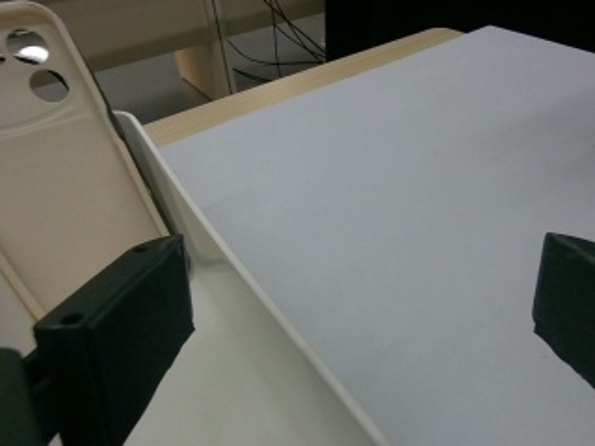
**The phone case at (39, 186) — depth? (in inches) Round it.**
~9 in.

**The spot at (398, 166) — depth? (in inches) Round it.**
~14 in.

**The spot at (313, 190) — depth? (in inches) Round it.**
~13 in.

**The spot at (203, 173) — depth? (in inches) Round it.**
~15 in.

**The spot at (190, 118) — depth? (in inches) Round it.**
~19 in.

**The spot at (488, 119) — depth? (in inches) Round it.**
~16 in.

